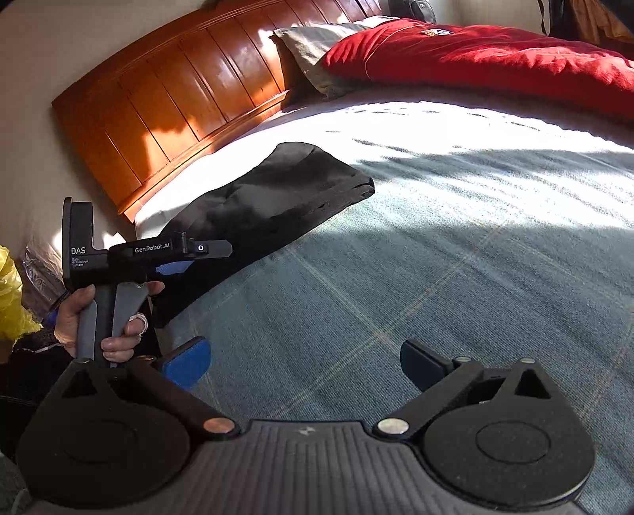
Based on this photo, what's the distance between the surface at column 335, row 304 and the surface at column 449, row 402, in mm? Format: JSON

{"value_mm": 185}

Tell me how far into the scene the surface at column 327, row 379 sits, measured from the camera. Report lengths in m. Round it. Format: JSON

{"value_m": 0.20}

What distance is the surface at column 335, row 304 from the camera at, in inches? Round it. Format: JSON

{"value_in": 10}

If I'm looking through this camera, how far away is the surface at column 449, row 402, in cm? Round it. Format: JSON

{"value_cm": 7}

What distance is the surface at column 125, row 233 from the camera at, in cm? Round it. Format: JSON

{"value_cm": 101}

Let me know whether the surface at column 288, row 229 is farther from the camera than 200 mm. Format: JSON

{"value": true}

